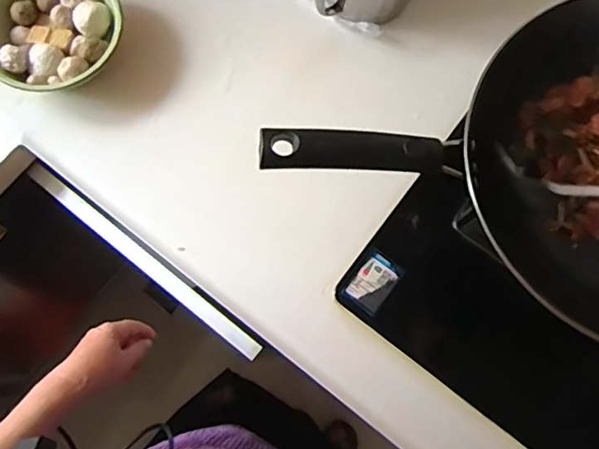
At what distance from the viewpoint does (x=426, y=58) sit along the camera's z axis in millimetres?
705

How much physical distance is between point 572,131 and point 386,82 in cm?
22.9

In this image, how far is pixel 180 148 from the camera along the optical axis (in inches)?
27.13

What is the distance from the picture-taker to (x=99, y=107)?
67.4cm

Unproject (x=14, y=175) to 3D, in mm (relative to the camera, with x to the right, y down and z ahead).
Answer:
(-380, -67, 710)

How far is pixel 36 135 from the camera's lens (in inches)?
26.24

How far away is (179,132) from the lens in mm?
688

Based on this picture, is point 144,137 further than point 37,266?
No

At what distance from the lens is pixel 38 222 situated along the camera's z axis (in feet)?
3.64

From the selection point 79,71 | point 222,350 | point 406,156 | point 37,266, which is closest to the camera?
point 406,156

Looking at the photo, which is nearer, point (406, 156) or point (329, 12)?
point (406, 156)

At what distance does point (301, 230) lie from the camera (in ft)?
2.32

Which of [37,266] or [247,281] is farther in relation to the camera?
[37,266]

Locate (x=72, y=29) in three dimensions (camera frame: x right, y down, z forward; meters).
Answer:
(-0.292, -0.252, 0.679)

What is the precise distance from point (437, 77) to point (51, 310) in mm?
1051

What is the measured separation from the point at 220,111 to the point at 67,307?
33.39 inches

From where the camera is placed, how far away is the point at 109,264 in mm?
1332

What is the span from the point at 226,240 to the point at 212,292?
0.07 m

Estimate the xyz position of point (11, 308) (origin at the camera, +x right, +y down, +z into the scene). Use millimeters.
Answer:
(-643, 186, 1202)

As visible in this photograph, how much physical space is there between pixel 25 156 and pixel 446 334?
23.29 inches

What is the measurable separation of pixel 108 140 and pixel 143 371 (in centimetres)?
97.2

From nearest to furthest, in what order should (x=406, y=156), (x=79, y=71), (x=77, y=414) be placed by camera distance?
(x=406, y=156) → (x=79, y=71) → (x=77, y=414)

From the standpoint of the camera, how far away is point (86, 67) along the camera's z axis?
654mm
